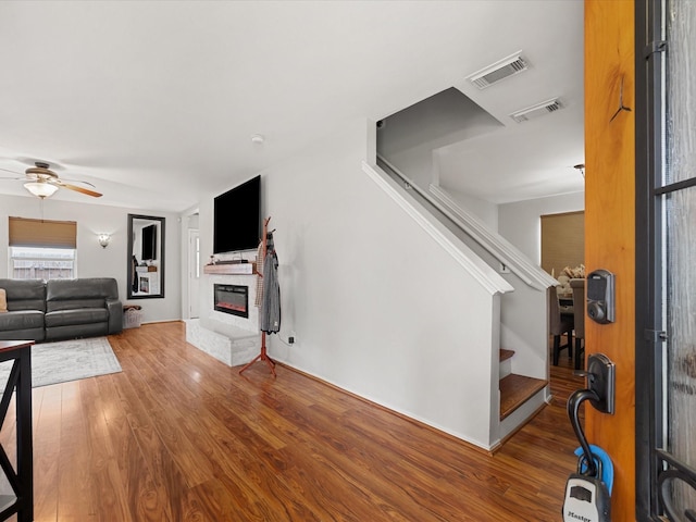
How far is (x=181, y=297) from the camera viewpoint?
293 inches

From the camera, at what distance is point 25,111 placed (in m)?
2.67

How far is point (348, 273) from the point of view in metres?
2.98

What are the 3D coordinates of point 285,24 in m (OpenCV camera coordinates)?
(-0.35, -1.31, 1.74)

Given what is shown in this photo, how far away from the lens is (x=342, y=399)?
9.19ft

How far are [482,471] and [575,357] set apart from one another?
102 inches

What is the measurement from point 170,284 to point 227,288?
3249 millimetres

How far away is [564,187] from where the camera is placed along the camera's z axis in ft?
17.2

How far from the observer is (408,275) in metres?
2.49

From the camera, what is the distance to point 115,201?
20.5 feet

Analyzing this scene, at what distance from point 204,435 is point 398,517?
4.65ft

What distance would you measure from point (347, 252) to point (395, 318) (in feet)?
2.58

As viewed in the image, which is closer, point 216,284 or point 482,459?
point 482,459

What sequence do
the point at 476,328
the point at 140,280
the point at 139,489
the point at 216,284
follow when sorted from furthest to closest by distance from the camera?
the point at 140,280, the point at 216,284, the point at 476,328, the point at 139,489

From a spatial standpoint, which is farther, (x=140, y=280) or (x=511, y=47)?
(x=140, y=280)

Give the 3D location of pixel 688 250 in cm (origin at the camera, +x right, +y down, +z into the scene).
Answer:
(72, -2, 67)

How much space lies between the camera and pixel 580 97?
2.42 m

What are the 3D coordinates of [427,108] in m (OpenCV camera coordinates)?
(0.87, -1.66, 3.41)

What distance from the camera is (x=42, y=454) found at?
196 cm

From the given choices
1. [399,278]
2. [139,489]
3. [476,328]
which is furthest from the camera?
[399,278]

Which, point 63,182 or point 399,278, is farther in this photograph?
point 63,182

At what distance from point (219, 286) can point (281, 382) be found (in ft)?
8.51

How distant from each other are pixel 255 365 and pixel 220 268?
1.73m
